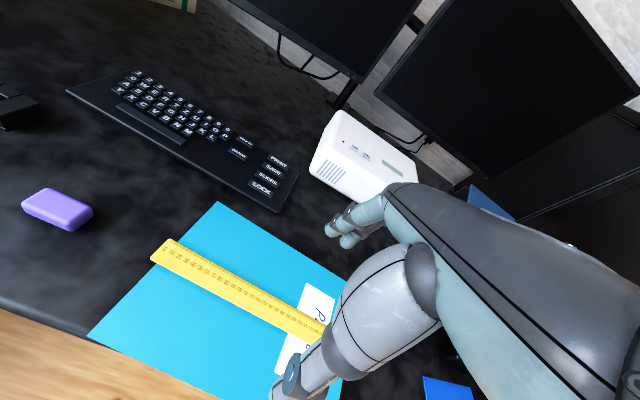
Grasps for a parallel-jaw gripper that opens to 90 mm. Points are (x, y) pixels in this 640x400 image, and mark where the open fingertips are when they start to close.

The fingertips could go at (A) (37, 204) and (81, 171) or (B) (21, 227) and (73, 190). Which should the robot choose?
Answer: B

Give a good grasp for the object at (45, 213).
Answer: [[36, 230], [83, 197]]

